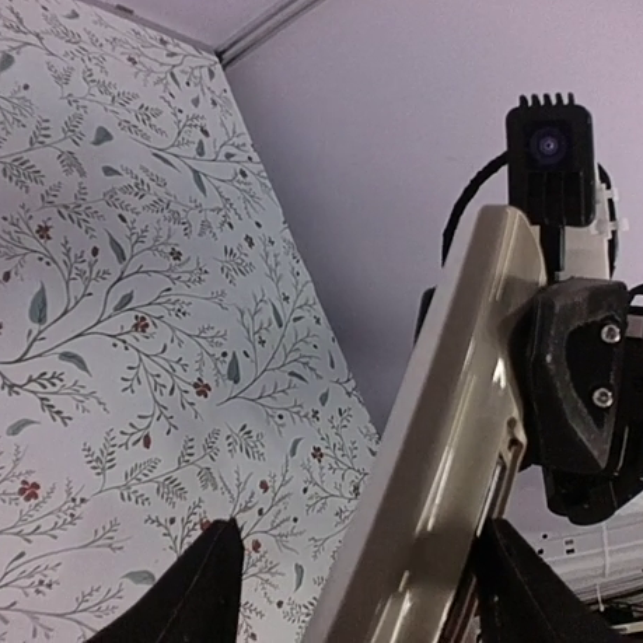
How much does the wrist need to advance for the fingertips to be even with the floral cloth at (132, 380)?
208 mm
Where does the floral cloth sit, left or right, with respect to the gripper?
left
